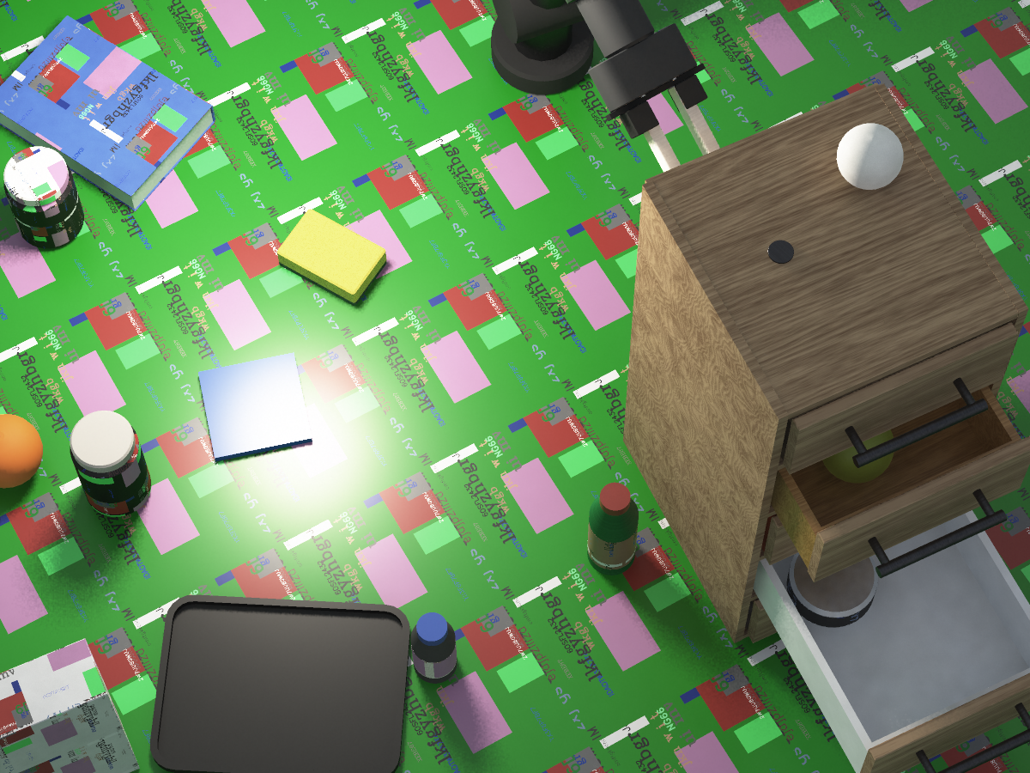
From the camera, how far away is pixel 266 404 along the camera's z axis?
8.887ft

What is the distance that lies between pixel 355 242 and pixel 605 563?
45.5cm

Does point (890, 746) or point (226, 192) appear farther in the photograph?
point (226, 192)

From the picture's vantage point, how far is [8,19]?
9.635 feet

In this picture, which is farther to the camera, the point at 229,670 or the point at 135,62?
the point at 135,62

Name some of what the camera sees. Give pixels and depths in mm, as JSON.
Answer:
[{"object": "tray", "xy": [280, 686], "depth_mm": 2576}, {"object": "ball", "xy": [869, 156], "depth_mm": 2182}]

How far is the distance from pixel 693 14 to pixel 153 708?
100.0 cm

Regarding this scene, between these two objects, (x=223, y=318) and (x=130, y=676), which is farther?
(x=223, y=318)

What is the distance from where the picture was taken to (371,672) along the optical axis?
2.583 metres

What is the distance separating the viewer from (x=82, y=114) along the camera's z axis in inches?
111.82

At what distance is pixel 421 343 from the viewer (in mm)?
2749

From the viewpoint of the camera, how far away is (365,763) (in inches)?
100.01

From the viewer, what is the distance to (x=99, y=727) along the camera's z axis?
2.409 meters

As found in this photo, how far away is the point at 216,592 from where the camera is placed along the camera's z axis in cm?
262.5

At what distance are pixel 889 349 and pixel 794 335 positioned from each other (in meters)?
0.080

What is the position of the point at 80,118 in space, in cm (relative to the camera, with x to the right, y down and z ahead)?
(-47.8, -29.4, 283.8)

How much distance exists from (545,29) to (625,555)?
594mm

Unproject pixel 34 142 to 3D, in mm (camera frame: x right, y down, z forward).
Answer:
(-530, -270, 2853)
